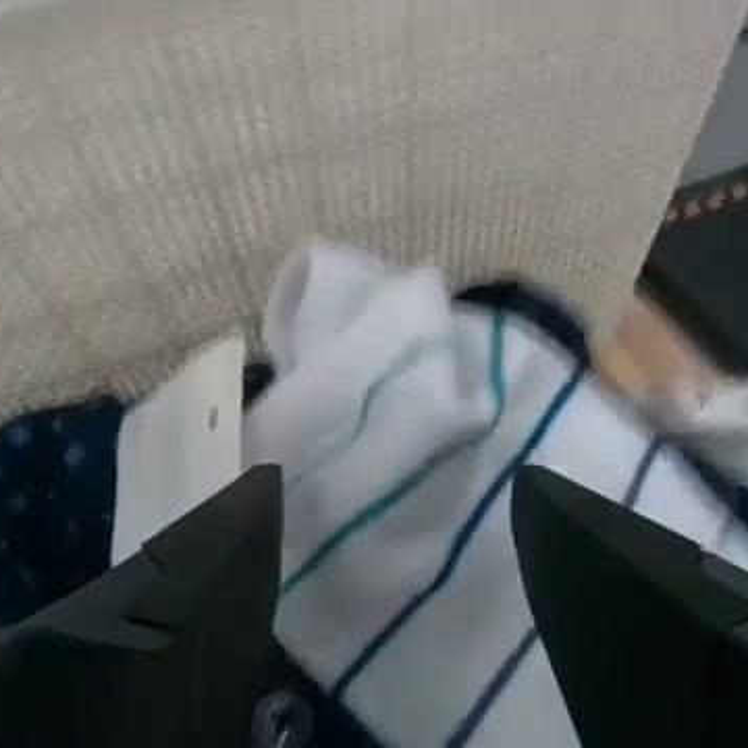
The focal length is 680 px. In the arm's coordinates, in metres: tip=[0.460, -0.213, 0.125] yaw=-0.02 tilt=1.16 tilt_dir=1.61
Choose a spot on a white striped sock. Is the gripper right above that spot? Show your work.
White striped sock: pixel (439, 499)
Spot straight below the gripper: (407, 526)
Gap right in the image ≈ 0.006 m
Gap up in the image ≈ 0.005 m
Image right, in the arm's axes = (cos(yaw), sin(yaw)) = (cos(-0.02), sin(-0.02)) = (1.000, -0.020)
Image up, in the arm's axes = (-sin(yaw), cos(yaw)) = (0.020, 1.000)
Move = gap right × image right + gap up × image up = 0.006 × (1.000, -0.020) + 0.005 × (0.020, 1.000) = (0.006, 0.005) m
New position = tip + move = (0.460, -0.213) + (0.006, 0.005) = (0.466, -0.208) m
Distance to move = √(0.006² + 0.005²) = 0.008 m
Lined up (within 0.02 m)? 0.008 < 0.02, so yes
